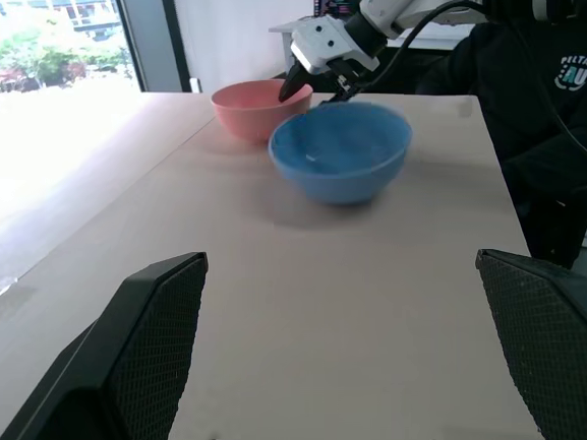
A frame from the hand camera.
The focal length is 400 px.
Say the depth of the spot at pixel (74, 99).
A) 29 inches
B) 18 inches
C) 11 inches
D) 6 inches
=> A
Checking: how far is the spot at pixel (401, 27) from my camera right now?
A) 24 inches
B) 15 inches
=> B
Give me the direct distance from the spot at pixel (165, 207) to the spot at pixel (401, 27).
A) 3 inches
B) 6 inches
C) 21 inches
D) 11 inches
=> D
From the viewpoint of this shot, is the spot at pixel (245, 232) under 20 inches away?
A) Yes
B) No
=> A
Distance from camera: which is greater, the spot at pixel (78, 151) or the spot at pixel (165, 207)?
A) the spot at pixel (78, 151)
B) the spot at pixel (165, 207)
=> A
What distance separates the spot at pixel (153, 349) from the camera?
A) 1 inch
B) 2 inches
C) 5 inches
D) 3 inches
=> D
